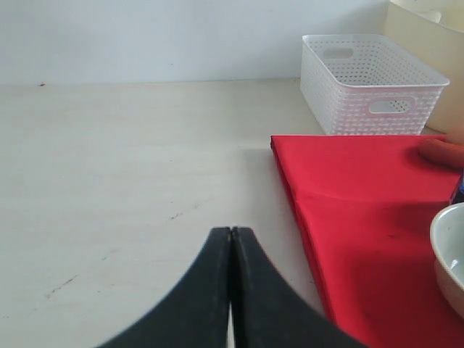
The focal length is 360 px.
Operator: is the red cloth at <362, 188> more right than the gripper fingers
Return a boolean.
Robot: true
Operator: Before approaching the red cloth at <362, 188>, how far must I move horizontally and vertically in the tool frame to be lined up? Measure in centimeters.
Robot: 14.5 centimeters right, then 10.0 centimeters down
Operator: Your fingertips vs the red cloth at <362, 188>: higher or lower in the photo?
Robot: lower
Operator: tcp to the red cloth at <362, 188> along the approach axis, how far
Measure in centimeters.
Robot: 26.1 centimeters
